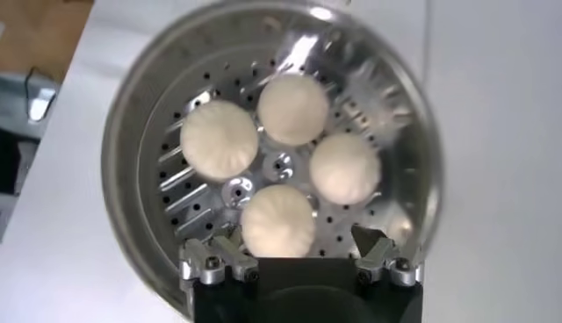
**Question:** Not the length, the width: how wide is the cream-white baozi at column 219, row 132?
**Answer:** My estimate is 7.3 cm.

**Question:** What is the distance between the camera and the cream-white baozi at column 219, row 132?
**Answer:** About 27.2 cm from the camera.

